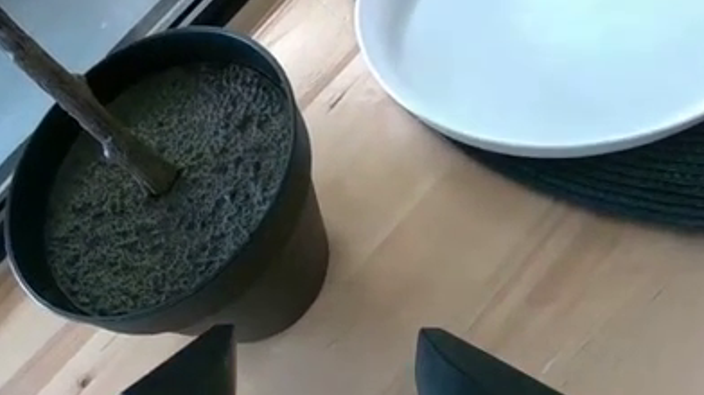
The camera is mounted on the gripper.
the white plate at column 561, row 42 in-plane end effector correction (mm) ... 118 to the right; 58 up
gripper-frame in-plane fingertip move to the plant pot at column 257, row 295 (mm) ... 20 to the left; 29 down
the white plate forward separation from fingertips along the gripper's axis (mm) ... 191
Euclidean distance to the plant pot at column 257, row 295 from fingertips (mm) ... 102
